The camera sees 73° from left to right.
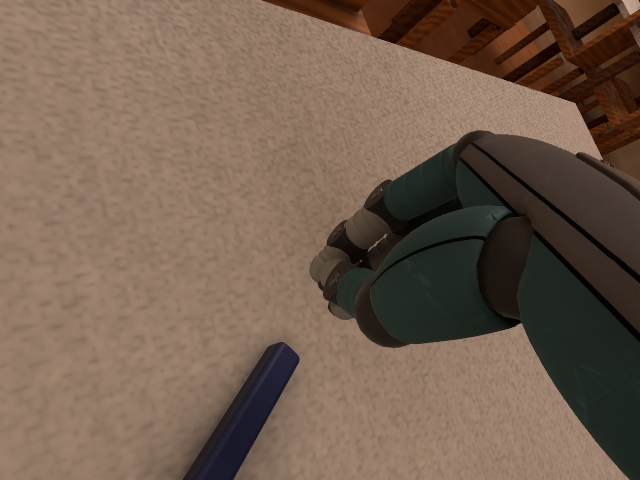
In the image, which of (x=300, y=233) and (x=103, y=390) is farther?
(x=300, y=233)

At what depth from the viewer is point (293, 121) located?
276 mm

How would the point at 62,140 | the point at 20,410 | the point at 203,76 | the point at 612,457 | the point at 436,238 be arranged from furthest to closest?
the point at 203,76
the point at 62,140
the point at 20,410
the point at 436,238
the point at 612,457

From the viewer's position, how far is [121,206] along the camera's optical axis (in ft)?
0.609

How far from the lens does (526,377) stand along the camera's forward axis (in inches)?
13.40

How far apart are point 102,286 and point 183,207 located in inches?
2.08

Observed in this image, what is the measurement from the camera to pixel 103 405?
0.509 ft

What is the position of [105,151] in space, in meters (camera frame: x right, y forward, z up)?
(-0.095, 0.190, 0.039)

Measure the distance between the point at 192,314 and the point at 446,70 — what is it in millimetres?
397

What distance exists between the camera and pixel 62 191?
17.3cm

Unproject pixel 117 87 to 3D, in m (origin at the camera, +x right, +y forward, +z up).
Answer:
(-0.097, 0.205, 0.073)

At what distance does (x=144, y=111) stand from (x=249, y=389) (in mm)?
141

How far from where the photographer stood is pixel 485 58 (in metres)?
2.938

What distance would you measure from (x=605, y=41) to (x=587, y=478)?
2678mm

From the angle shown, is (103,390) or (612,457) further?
(103,390)

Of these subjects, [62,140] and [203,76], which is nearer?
[62,140]

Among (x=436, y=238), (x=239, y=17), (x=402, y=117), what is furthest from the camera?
(x=402, y=117)

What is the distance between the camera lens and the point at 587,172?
0.076 metres

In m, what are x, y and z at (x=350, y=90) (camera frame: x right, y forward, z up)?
(0.024, 0.330, 0.115)

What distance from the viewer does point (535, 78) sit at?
2509mm

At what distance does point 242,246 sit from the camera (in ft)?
0.713

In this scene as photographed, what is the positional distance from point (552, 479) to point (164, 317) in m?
0.305

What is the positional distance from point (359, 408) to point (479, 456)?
104mm
